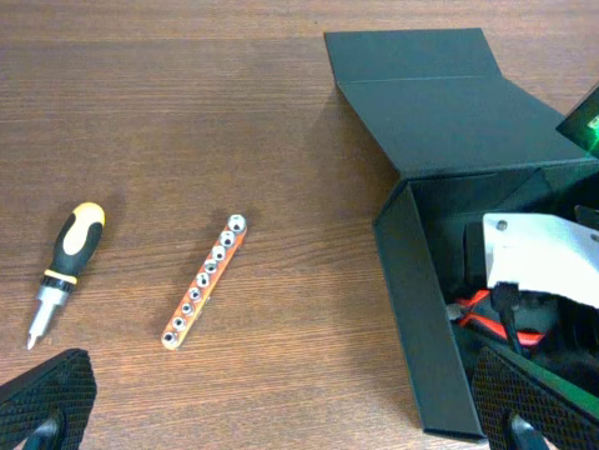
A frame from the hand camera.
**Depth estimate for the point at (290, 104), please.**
0.426 m

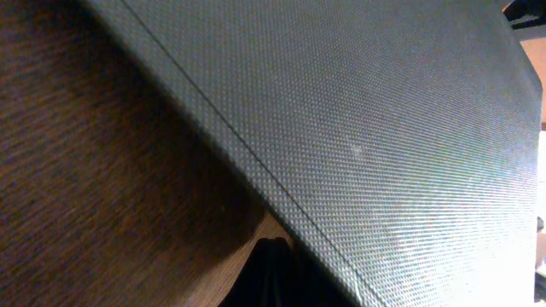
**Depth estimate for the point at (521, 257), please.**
0.096 m

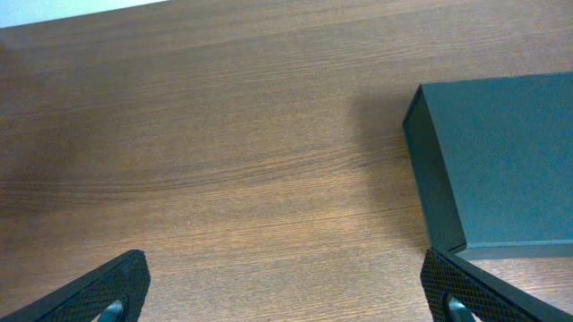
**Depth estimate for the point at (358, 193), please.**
0.361 m

